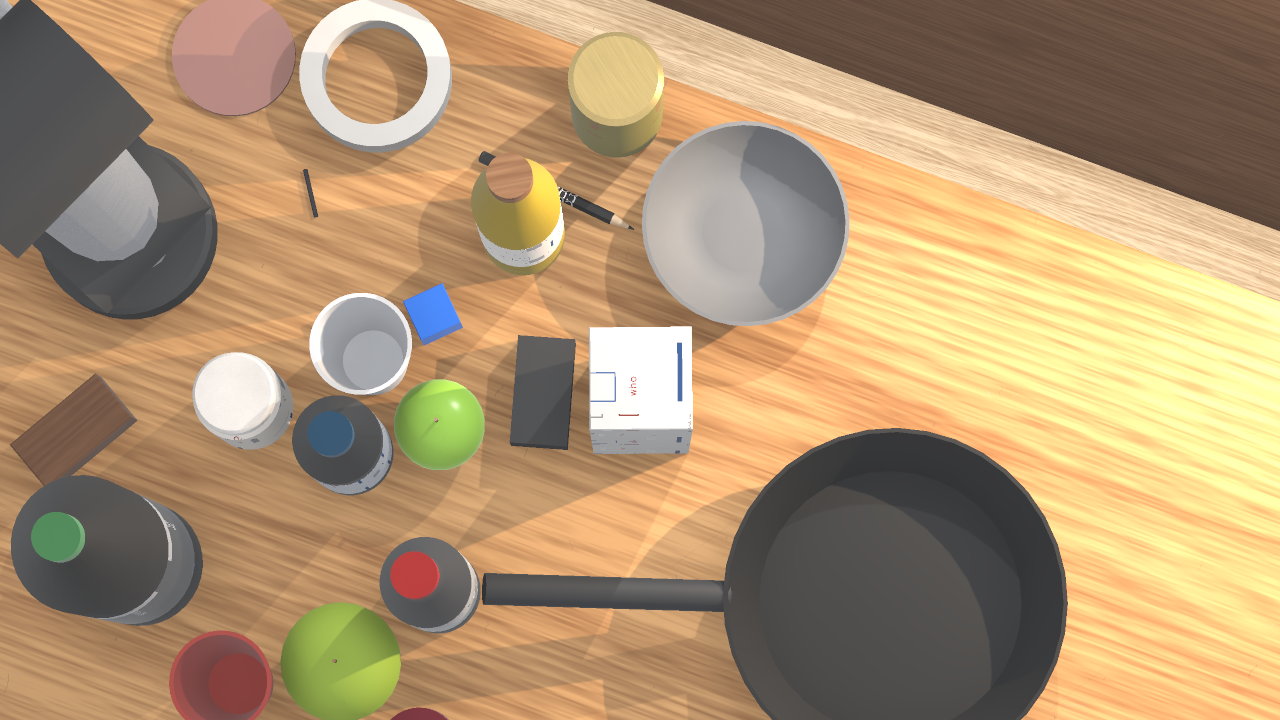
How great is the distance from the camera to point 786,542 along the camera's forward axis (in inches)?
83.19

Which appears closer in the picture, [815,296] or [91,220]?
[91,220]

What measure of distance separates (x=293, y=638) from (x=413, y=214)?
0.322 m

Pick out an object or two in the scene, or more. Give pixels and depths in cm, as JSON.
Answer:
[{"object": "bottle", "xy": [430, 585], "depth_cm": 188.3}, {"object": "cup", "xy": [220, 678], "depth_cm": 210.1}]

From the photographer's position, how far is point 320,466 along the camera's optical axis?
200.9 cm

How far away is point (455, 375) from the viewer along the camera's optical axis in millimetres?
2132

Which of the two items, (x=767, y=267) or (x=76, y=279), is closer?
(x=76, y=279)

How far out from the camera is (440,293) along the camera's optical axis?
6.915 feet

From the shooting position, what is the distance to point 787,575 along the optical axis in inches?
83.07

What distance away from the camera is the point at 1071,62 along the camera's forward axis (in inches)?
107.14

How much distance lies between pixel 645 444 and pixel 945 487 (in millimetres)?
225

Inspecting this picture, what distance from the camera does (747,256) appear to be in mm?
2138

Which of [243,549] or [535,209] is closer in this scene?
[535,209]

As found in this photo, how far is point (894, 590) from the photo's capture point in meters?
2.109

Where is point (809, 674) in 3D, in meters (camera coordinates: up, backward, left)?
(-0.222, -2.102, -0.120)

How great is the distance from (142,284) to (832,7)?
95.4 centimetres

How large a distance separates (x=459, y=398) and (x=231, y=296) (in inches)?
7.59

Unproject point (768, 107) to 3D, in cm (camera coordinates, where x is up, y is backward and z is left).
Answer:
(26.1, -307.3, -13.3)
